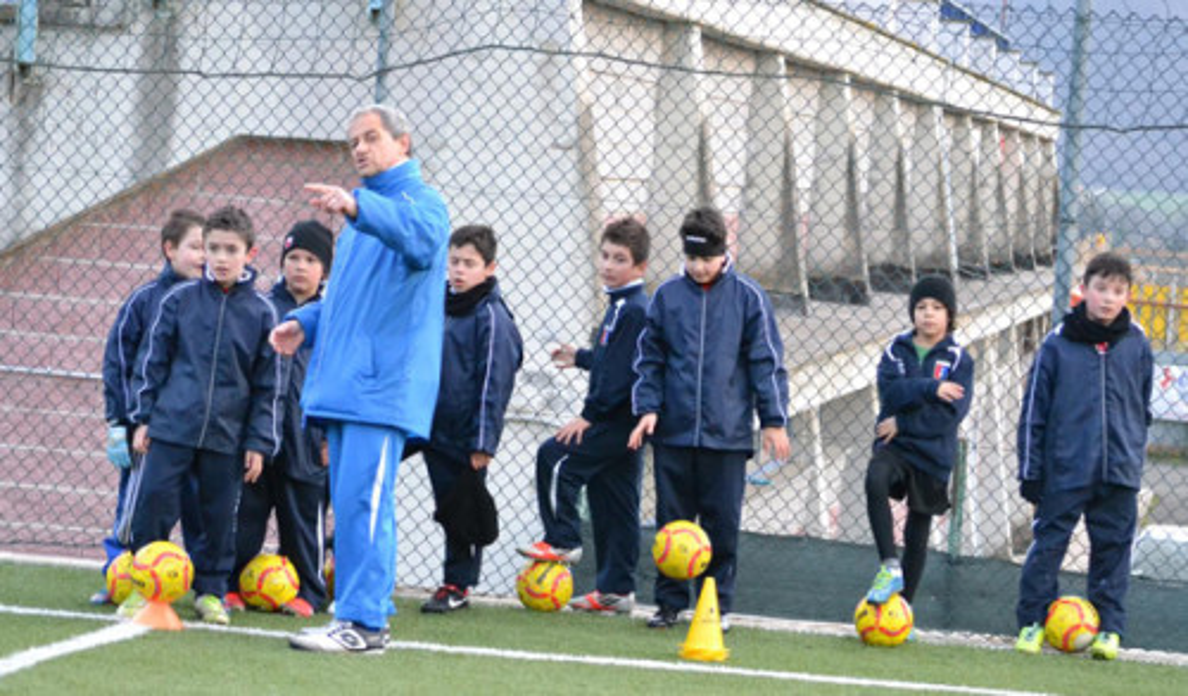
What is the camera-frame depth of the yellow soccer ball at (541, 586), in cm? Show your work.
Opposite edges: (515, 586), (574, 586)
True span across the line of sight ~ 25.6 cm
Span in pixels = 574 - 515 = 59 px
Focal length ~ 3610 px
Distance from the camera = focal length * true span / span in pixels = 3610 * 25.6 / 59 = 1566.4 cm
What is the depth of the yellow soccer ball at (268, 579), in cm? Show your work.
Opposite edges: (238, 582), (299, 582)
True span across the line of sight ~ 24.5 cm
Span in pixels = 299 - 238 = 61 px
Distance from the camera = focal length * true span / span in pixels = 3610 * 24.5 / 61 = 1449.9 cm
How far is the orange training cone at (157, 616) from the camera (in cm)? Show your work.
Opposite edges: (132, 618), (183, 624)
True span across the line of sight ~ 18.6 cm
Span in pixels = sqrt((183 - 132)**2 + (624 - 618)**2) = 51 px
Distance from the camera = focal length * true span / span in pixels = 3610 * 18.6 / 51 = 1316.6 cm
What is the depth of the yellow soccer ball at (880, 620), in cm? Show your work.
Opposite edges: (854, 620), (914, 620)
True span across the line of sight ~ 24.4 cm
Span in pixels = 914 - 854 = 60 px
Distance from the camera = focal length * true span / span in pixels = 3610 * 24.4 / 60 = 1468.1 cm
